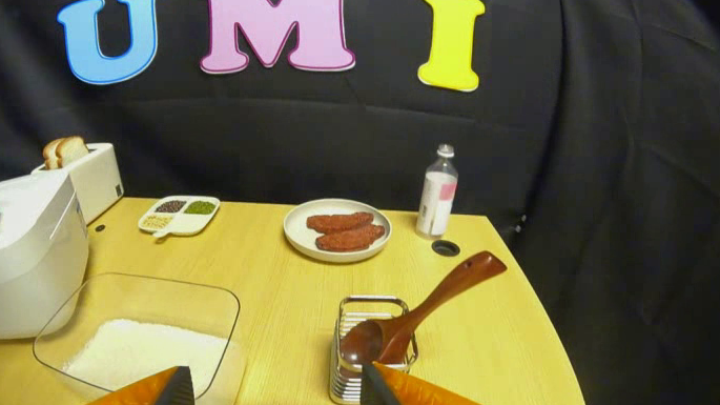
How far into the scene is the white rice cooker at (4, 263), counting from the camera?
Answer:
~0.215 metres.
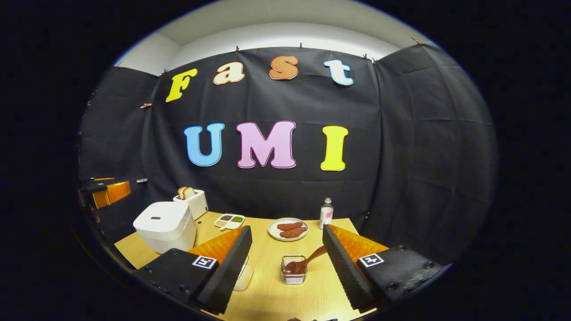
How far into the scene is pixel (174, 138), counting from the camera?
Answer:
~0.784 metres.
